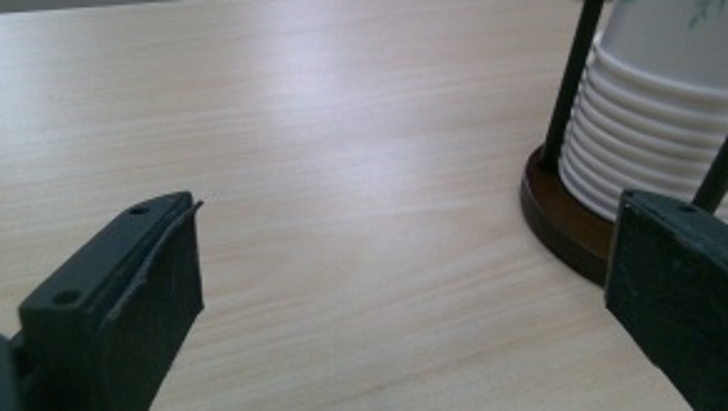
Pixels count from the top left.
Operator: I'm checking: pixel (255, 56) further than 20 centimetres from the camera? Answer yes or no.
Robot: Yes.
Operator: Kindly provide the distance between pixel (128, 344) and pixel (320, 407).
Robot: 9.0 centimetres.
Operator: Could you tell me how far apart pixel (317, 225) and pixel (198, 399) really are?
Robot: 8.2 centimetres.
